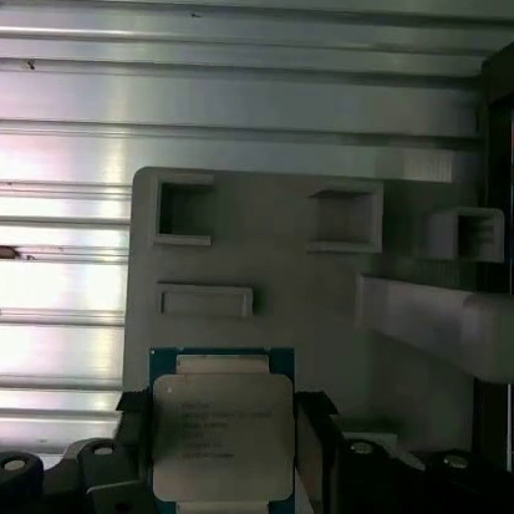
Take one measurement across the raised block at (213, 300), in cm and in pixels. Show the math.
Real size ≈ 5.5 cm
Endpoints: (159, 298), (252, 302)
Size in the image = √((252 − 159)² + (302 − 298)²) = 93 px
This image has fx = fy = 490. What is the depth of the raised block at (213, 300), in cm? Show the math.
Depth = focal length × real size ÷ size in the image = 490 × 5.5 ÷ 93 = 29.0 cm
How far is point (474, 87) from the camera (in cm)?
31.9
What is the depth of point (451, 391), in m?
0.303
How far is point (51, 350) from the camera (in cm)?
30.5
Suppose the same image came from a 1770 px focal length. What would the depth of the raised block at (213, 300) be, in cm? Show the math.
Depth = focal length × real size ÷ size in the image = 1770 × 5.5 ÷ 93 = 104.7 cm
